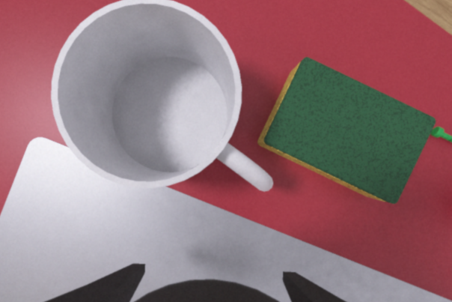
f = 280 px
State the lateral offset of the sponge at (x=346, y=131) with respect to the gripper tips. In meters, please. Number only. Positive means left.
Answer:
-0.084
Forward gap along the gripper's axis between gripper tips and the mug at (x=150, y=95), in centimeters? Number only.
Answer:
4.1
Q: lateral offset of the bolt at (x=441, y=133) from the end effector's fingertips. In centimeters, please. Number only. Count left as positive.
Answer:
-16.4
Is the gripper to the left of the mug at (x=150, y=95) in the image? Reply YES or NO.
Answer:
NO
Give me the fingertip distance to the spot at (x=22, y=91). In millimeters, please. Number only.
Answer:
189
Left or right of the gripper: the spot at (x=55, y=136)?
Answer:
left
